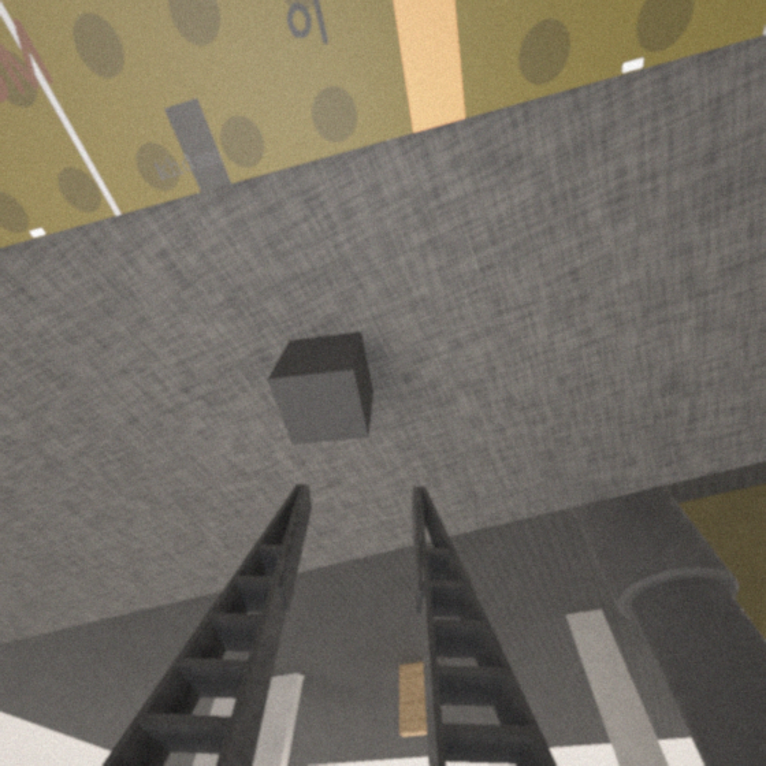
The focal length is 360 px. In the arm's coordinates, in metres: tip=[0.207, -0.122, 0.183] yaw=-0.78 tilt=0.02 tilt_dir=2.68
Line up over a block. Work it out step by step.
Block: at (323, 389)
Going straight down, the gripper lands at: (376, 364)
Gap right in the picture ≈ -0.023 m
Gap up in the picture ≈ 0.010 m (measured in the arm's xy plane; from this camera angle, the point appears below the landing spot)
Picture right, in the arm's axes = (cos(yaw), sin(yaw)) = (cos(-0.78), sin(-0.78)) = (0.711, -0.703)
Picture up, in the arm's axes = (-sin(yaw), cos(yaw)) = (0.703, 0.711)
Move = gap right * picture right + gap up * picture up = -0.023 * (0.711, -0.703) + 0.010 * (0.703, 0.711) = (-0.009, 0.023) m
Goal = tip + move = (0.207, -0.122) + (-0.009, 0.023) = (0.198, -0.099) m
Length of the move = sqrt((-0.009)^2 + 0.023^2) = 0.025 m
Lined up to begin with (within 0.02 m)? 0.025 >= 0.02, so no
